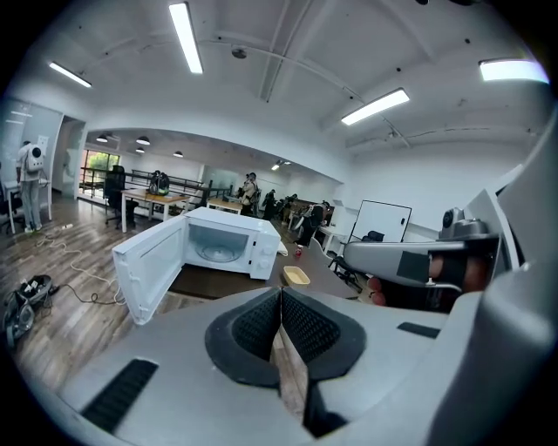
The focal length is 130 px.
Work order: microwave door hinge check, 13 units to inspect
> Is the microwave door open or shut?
The microwave door is open.
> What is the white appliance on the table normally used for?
It is a microwave, normally used for heating food.
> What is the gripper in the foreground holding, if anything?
The gripper does not appear to be holding anything.
> camera to point (390, 170) distance pls
[meters] Round it.
2.3 metres
> Range to the spot @ (296, 275) in meters? Round it.
0.8 metres
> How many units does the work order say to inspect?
13 units
> the depth at point (207, 200) in meters? Round it.
2.6 metres
